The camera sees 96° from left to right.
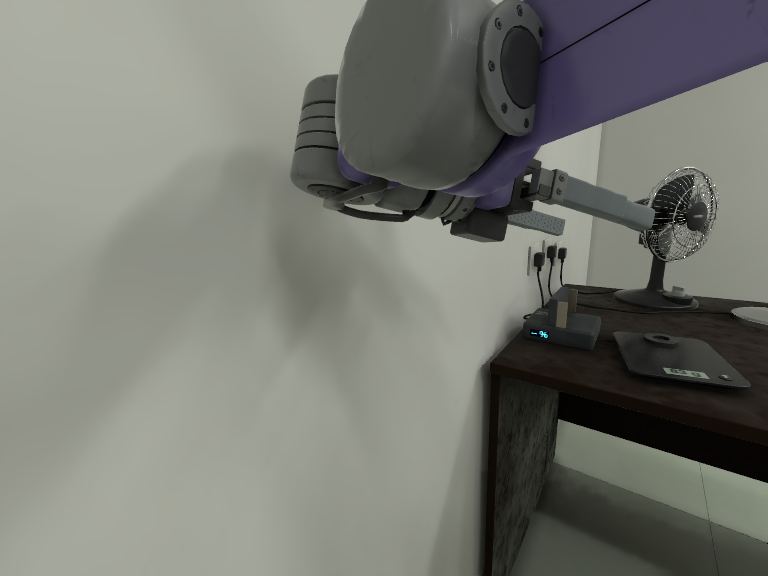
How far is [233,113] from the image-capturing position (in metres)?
0.263

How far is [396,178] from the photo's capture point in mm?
161

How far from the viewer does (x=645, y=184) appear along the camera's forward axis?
1.817 m

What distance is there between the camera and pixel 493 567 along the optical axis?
2.873 feet

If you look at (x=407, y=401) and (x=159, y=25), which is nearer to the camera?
(x=159, y=25)

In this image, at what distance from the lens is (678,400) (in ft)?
1.876

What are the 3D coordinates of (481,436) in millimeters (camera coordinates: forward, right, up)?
(824, 233, -355)

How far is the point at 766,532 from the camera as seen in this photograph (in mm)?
1147

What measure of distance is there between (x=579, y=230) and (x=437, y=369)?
142.4 cm

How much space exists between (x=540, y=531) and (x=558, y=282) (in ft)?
2.937

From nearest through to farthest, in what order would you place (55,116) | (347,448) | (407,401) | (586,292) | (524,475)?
1. (55,116)
2. (347,448)
3. (407,401)
4. (524,475)
5. (586,292)

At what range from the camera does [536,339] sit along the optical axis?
0.822 metres

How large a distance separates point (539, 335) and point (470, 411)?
0.248 m

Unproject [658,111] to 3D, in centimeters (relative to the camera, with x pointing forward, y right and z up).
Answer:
(172.5, 137.3, 88.3)

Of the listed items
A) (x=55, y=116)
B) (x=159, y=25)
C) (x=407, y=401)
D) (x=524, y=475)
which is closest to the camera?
(x=55, y=116)

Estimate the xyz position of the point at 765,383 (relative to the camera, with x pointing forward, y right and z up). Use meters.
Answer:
(0.610, 0.674, -0.169)

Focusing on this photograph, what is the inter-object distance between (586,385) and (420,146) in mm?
651

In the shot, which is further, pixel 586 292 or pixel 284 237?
pixel 586 292

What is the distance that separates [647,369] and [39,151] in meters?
0.842

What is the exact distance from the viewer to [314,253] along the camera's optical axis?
1.125 ft

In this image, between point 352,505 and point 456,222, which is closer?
point 456,222

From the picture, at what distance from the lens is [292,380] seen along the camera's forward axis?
1.111ft

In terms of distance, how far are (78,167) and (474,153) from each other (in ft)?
0.714
